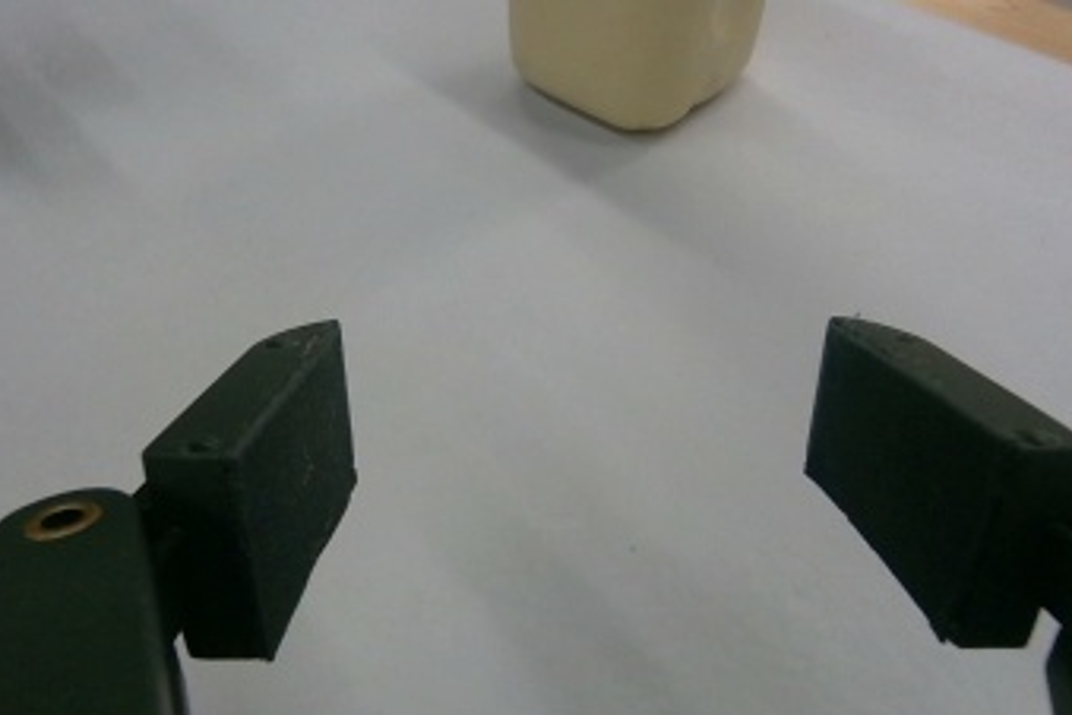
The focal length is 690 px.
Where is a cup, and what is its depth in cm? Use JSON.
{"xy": [630, 52], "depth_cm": 24.2}
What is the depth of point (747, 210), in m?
0.250
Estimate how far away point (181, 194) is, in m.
0.260
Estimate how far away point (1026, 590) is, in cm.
7.6
